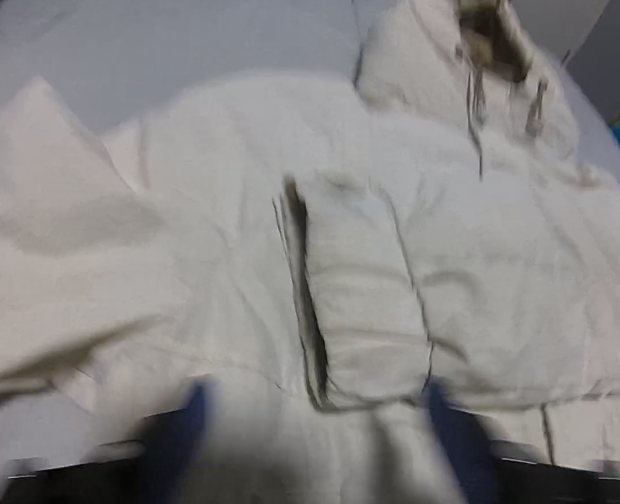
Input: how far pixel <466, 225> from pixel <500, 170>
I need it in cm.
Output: Best guess: 9.3cm.
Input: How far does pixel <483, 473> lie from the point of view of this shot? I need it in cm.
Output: That's 6.9cm.
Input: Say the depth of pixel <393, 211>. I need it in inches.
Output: The camera is 8.2in from pixel <393, 211>.
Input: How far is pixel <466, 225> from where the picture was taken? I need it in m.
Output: It's roughly 0.224m from the lens.
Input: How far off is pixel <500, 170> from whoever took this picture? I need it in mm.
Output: Roughly 270mm from the viewpoint.
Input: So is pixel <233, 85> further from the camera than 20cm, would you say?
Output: Yes.
